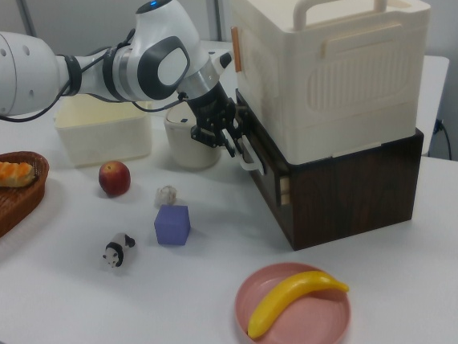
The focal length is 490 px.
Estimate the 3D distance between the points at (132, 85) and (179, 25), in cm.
13.1
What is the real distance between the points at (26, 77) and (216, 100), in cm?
39.1
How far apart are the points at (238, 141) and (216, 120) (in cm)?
7.3
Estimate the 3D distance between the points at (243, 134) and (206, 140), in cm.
7.5
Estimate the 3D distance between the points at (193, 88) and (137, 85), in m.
0.131
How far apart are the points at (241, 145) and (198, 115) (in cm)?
13.0
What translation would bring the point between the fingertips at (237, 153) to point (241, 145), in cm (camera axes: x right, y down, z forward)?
0.5, -1.5, -1.9
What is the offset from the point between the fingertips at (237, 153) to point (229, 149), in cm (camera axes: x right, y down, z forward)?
-1.8, -0.7, -2.0
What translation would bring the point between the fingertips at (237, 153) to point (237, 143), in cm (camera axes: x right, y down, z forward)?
-0.2, -2.0, -2.7
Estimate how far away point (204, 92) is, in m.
0.883
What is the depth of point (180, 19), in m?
0.814
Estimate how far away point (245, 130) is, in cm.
97.5
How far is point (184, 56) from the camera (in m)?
0.807
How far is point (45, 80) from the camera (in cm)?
62.2
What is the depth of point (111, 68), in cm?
80.6
